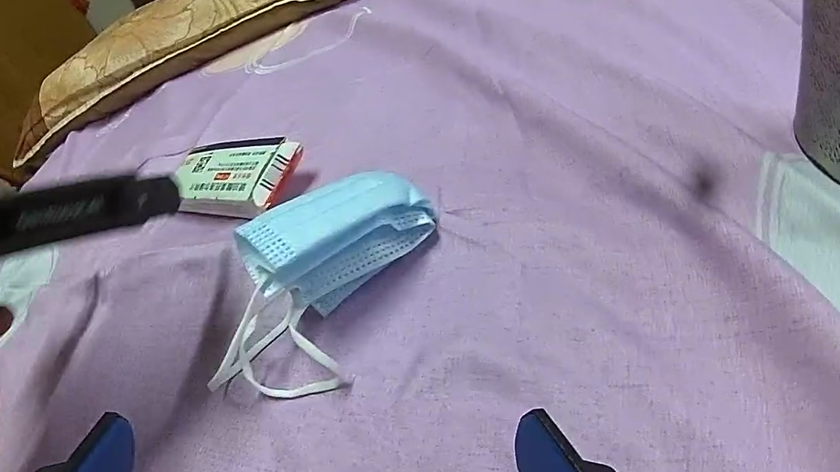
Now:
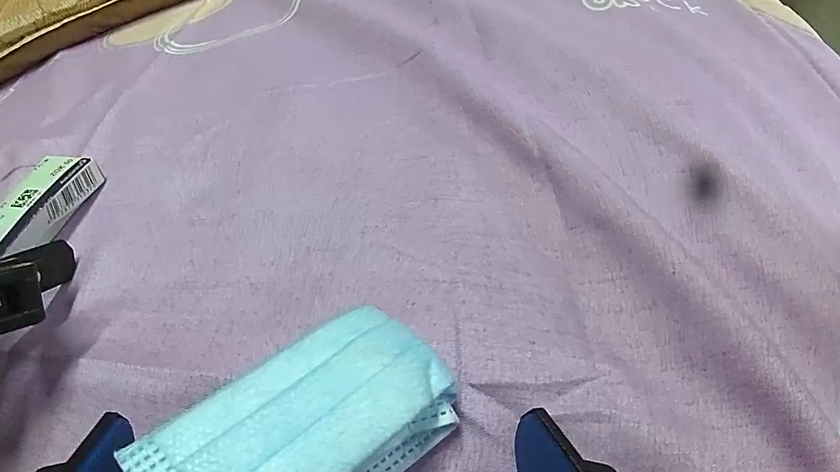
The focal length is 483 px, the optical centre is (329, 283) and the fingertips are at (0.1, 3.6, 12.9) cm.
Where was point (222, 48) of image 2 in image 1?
[300, 64]
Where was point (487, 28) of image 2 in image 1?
[490, 24]
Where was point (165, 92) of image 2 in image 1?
[259, 98]
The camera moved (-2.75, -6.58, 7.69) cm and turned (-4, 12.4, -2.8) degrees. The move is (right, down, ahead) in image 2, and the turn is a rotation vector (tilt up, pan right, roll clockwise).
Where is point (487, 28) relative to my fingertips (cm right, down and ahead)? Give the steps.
Match in image 1: (490, 24)
Lens distortion: too large to triangulate
Estimated depth ≈ 22.9 cm
Right of the camera ≈ 8.7 cm
Down from the camera ≈ -14.1 cm
Offset = (right, down, depth) − fingertips = (8.7, -14.1, 22.9) − (0.1, 3.6, 12.9) = (8.6, -17.7, 10.0) cm
Between the fingers? no
